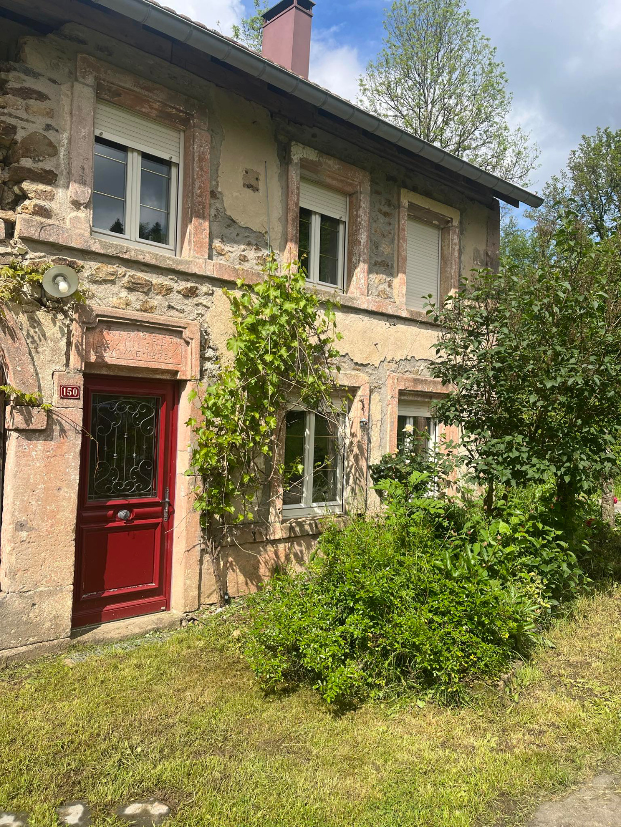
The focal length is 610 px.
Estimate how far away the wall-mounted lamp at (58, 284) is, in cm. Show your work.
Edges: (41, 282), (79, 282)
Real size ~ 27.7 cm
Apparent size = 79 - 41 = 38 px
Depth = focal length * real size / apparent size = 610 * 27.7 / 38 = 444.7 cm
